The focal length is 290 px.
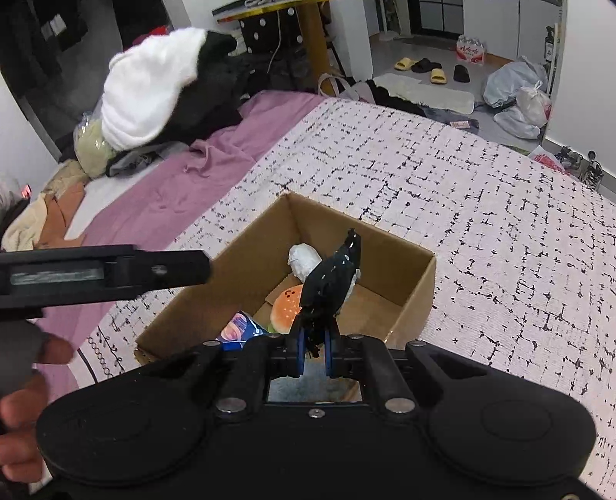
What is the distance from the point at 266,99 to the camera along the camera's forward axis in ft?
2.078

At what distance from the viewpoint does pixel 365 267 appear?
261 millimetres

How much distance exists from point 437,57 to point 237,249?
7.907ft

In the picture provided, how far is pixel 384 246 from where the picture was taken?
0.220 metres

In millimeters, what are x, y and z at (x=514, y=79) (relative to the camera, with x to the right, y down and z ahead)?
(987, -870, 976)

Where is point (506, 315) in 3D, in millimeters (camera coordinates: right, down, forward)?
(194, 63, 242)

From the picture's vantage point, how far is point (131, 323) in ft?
1.074

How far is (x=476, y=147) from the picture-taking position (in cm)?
39.5

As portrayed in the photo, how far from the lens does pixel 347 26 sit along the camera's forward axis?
120.7cm

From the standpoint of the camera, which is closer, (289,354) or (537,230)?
(289,354)

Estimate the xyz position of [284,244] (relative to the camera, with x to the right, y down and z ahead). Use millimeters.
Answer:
(-32, -9, 291)

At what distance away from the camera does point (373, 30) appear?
2114mm

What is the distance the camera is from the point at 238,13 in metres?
0.529

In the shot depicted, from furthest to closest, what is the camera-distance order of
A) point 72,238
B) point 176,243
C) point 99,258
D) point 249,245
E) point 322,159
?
point 72,238 → point 322,159 → point 176,243 → point 249,245 → point 99,258

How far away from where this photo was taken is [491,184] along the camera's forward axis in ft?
1.135

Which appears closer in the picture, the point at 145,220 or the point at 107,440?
the point at 107,440

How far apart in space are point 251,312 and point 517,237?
32.6cm

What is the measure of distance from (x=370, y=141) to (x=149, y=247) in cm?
41.0

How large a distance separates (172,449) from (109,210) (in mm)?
657

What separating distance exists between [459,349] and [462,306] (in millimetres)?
46

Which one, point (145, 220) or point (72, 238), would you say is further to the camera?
point (72, 238)

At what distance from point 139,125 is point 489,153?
0.708 m

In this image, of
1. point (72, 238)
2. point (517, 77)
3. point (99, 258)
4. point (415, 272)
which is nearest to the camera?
point (99, 258)
